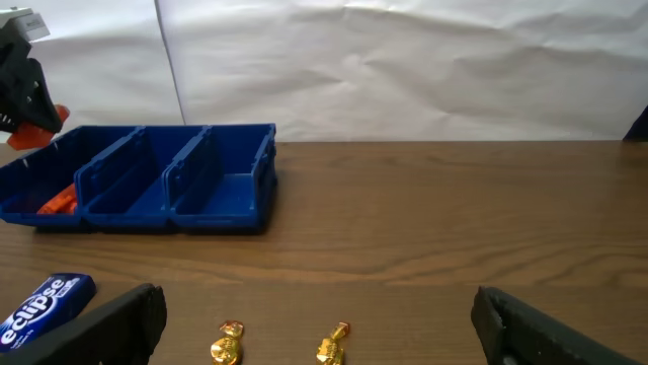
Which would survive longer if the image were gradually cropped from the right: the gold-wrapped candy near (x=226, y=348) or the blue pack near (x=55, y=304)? the blue pack
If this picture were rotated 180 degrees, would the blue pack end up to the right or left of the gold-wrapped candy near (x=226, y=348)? right
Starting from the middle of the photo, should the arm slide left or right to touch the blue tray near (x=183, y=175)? left
